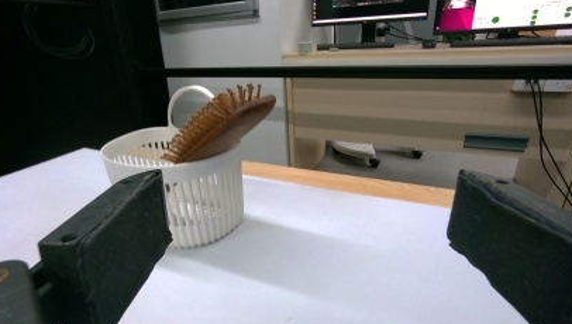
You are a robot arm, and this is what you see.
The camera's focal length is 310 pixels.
Guess how far point column 354, row 66 is from the lens. Answer: 1.1 meters
Q: distance between point column 288, row 168 and point column 52, row 38? Answer: 1.4 meters
So how far away from us is point column 288, row 168 in this picture? Answer: 0.6 meters
How far does the camera sit from point column 389, row 99? Answer: 1.4 meters
What is the distance between the camera and point column 217, row 34? Answer: 1.5 meters
Would point column 564, row 104 be farther from the viewpoint than point column 465, row 150? Answer: no
What's the range from the camera to point column 52, row 38? Answer: 1.3 meters
